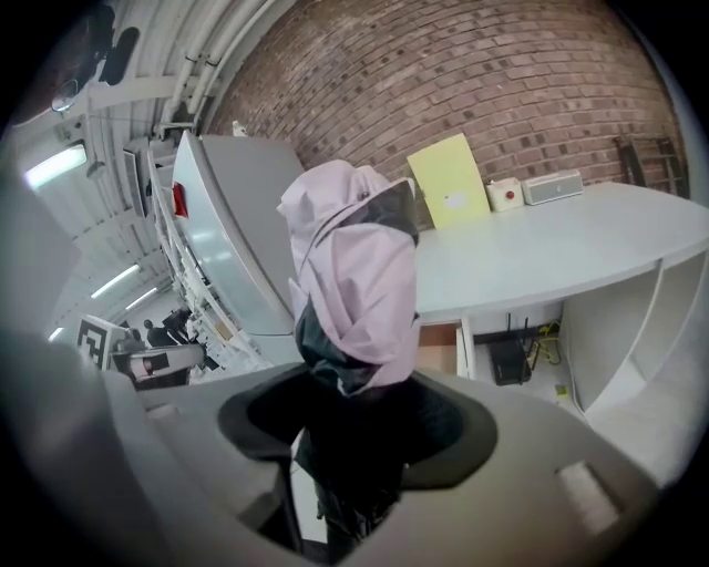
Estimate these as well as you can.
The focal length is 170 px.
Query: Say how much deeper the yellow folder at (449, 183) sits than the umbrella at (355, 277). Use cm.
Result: 46.0
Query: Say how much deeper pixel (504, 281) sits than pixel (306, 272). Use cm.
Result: 14.6
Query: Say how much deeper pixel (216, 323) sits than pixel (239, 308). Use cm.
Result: 50.7
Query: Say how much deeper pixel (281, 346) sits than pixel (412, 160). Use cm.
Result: 10.3
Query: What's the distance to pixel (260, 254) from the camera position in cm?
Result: 50.7
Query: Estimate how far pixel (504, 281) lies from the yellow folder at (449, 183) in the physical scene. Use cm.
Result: 49.4
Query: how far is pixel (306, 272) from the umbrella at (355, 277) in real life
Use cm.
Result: 2.3
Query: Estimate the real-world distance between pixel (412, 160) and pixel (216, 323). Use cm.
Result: 174.9
